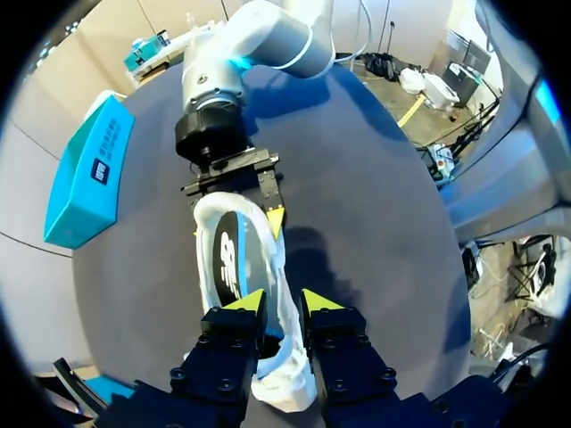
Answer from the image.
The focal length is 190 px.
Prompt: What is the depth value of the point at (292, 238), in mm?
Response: around 259 mm

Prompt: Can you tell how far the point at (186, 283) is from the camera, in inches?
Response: around 10.0 in

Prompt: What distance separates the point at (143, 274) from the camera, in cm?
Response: around 26.4 cm

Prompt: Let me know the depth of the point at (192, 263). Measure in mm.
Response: around 262 mm

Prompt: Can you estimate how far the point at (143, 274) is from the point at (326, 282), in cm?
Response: around 31.5 cm

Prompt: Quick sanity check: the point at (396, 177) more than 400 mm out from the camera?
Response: no

